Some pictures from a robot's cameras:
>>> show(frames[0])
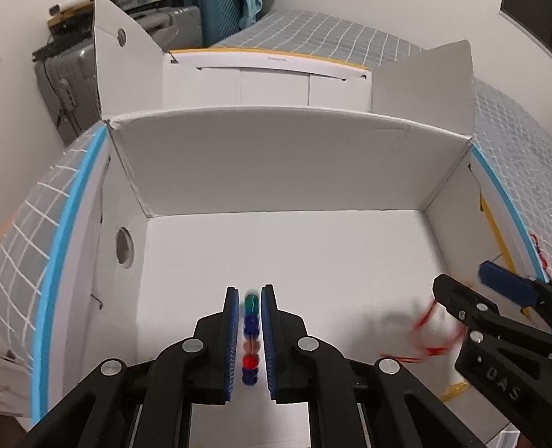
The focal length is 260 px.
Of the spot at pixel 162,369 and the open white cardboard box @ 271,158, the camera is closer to the spot at pixel 162,369.
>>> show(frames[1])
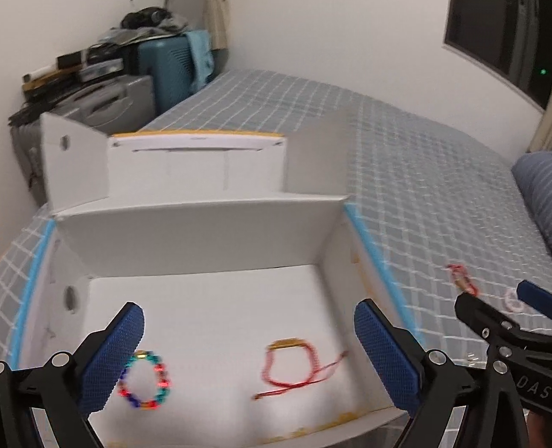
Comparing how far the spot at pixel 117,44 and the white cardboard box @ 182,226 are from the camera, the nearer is the white cardboard box @ 182,226.
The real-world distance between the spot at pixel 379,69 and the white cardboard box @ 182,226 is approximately 112 cm.
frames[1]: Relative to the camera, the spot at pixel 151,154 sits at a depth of 42 cm.
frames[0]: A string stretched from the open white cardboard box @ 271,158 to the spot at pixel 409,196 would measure 17 cm.
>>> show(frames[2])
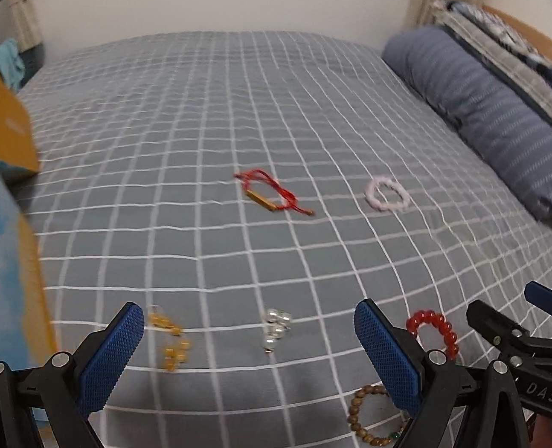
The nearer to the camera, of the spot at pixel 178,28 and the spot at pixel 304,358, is the spot at pixel 304,358.
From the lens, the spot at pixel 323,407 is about 17 cm away.
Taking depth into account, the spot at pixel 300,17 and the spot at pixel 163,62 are 61 cm apart.
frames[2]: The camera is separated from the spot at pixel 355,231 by 29 cm.
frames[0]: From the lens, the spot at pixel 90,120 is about 45 cm away.
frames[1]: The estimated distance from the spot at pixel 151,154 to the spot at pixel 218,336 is 33 cm.
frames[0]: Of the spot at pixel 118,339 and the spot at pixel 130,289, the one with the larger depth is the spot at pixel 130,289.
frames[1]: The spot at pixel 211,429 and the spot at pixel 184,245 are 21 cm apart.
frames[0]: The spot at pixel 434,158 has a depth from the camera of 22 cm.
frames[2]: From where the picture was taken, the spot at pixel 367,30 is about 90 cm away.
